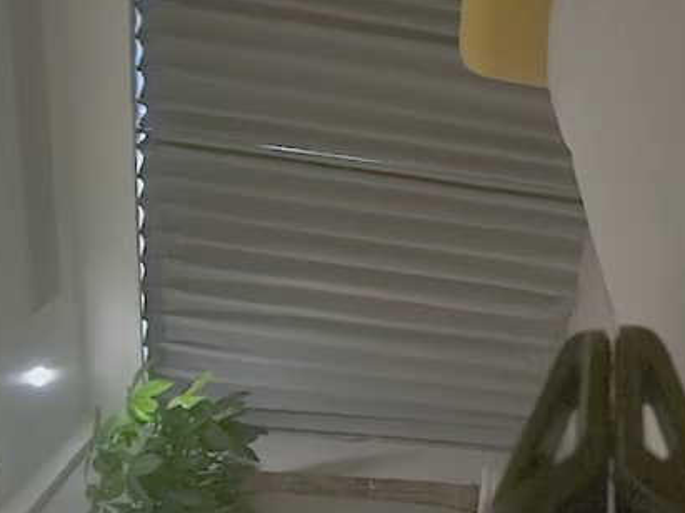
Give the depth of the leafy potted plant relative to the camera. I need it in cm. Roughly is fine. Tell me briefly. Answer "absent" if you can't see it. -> Approximately 362 cm.
